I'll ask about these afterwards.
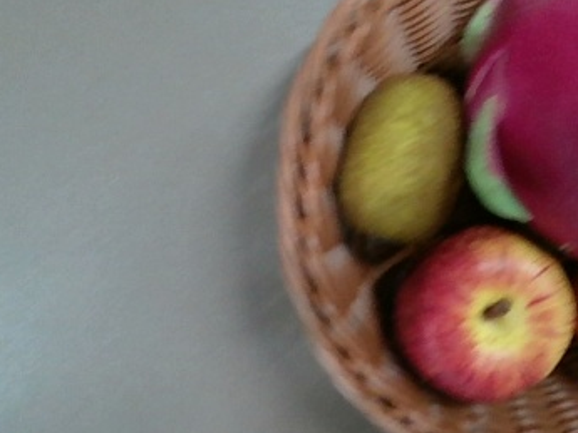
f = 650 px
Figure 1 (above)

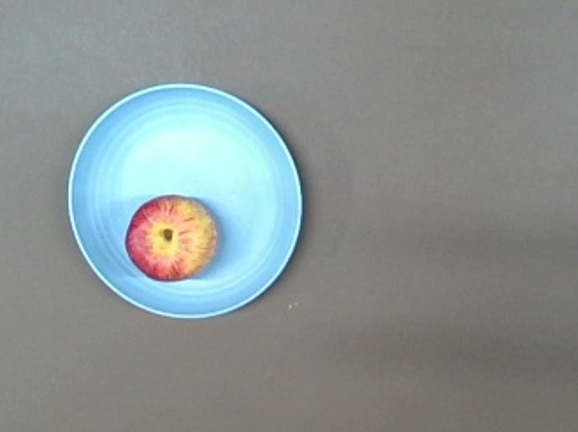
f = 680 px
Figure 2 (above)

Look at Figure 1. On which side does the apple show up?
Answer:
right
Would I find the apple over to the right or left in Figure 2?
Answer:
left
